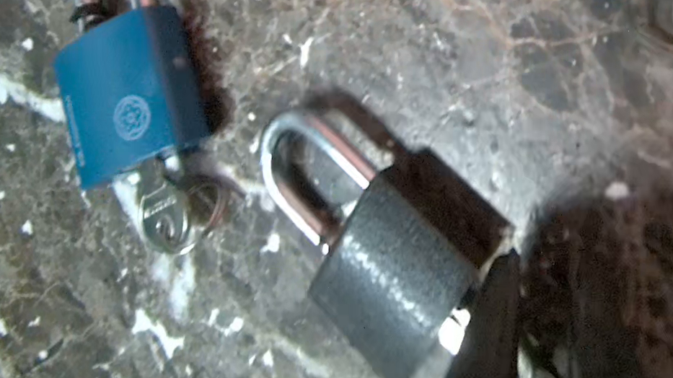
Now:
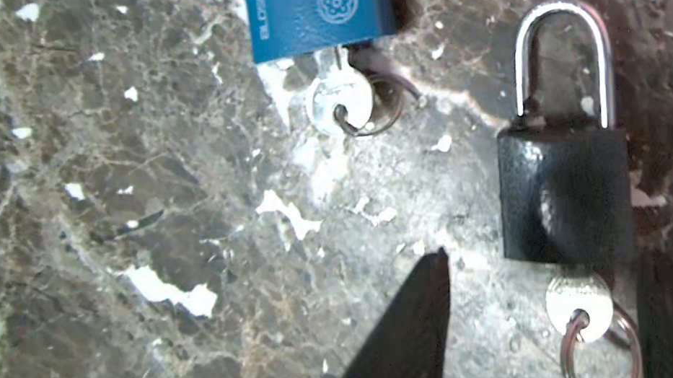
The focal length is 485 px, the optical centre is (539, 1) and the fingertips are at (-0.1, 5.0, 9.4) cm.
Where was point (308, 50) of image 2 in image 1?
[123, 168]
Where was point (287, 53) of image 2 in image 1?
[106, 173]
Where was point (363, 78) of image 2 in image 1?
[179, 188]
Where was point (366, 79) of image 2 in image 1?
[180, 189]
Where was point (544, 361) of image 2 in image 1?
out of view
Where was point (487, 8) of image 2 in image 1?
[290, 90]
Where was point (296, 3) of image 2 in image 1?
[99, 125]
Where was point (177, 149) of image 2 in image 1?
[66, 277]
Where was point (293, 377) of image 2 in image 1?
out of view
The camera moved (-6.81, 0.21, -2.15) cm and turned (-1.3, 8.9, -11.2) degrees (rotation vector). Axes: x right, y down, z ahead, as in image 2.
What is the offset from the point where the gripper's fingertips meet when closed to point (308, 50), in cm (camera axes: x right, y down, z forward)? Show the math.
Match in image 1: (123, 168)
Lens distortion: small
Without the rotation = (123, 168) rotated by (1.3, -8.9, 11.2) degrees = (-55, 78)
Disparity in x = -55 − 308 = -363 px
Pixels from centre = -55 − 539 = -594 px
Depth = (focal length × move right − pixels from centre × move ahead) ÷ disparity = (485 × (-6.81) − (-594) × (-2.15)) ÷ (-363) = (-3302.85 − 1277.1) ÷ (-363) = -4579.95 ÷ (-363) = 12.6 cm
Right of the camera = (x − centre x) × depth ÷ focal length = (308 − 539) × 12.6 ÷ 485 = -6.0 cm
Down from the camera = (y − centre y) × depth ÷ focal length = (50 − 1) × 12.6 ÷ 485 = 1.3 cm
Offset = (right, down, depth) − fingertips = (-6.0, 1.3, 12.6) − (-0.1, 5.0, 9.4) = (-5.9, -3.7, 3.2) cm
Would closing now pinch that exact spot? no
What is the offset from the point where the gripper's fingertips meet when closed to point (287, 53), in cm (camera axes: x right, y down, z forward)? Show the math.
Match in image 1: (106, 173)
Lens distortion: small
Without the rotation = (106, 173) rotated by (1.3, -8.9, 11.2) degrees = (-80, 80)
Disparity in x = -80 − 287 = -367 px
Pixels from centre = -80 − 539 = -619 px
Depth = (focal length × move right − pixels from centre × move ahead) ÷ disparity = (485 × (-6.81) − (-619) × (-2.15)) ÷ (-367) = (-3302.85 − 1330.85) ÷ (-367) = -4633.7 ÷ (-367) = 12.6 cm
Right of the camera ≈ -6.6 cm
Down from the camera ≈ 1.2 cm
Offset = (right, down, depth) − fingertips = (-6.6, 1.2, 12.6) − (-0.1, 5.0, 9.4) = (-6.5, -3.8, 3.2) cm
Would closing now pinch that exact spot? no
